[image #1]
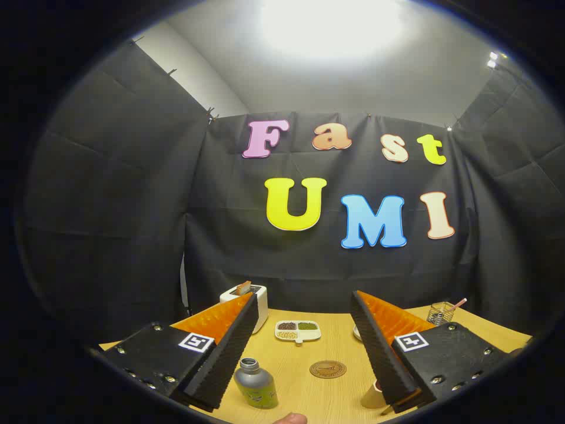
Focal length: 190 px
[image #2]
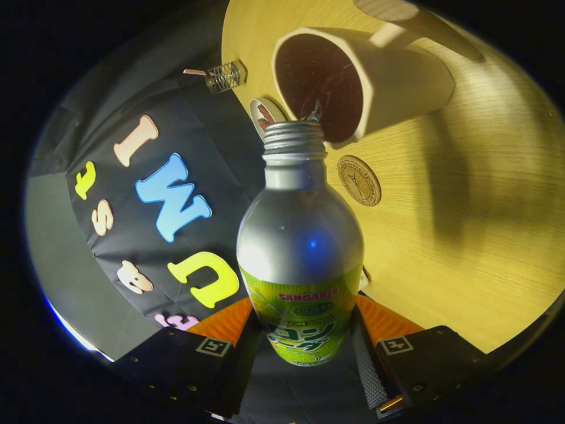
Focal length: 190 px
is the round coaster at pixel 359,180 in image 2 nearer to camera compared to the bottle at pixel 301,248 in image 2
no

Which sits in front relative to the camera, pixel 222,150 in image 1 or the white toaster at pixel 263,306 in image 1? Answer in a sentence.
Measured from the camera, the closer of pixel 222,150 in image 1 and the white toaster at pixel 263,306 in image 1 is the white toaster at pixel 263,306 in image 1.

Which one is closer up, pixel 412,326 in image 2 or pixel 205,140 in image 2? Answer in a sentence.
Of pixel 412,326 in image 2 and pixel 205,140 in image 2, the shallower in depth is pixel 412,326 in image 2.

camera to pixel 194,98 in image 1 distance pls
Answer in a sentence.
The distance between the lens and pixel 194,98 in image 1 is 108.0 cm.

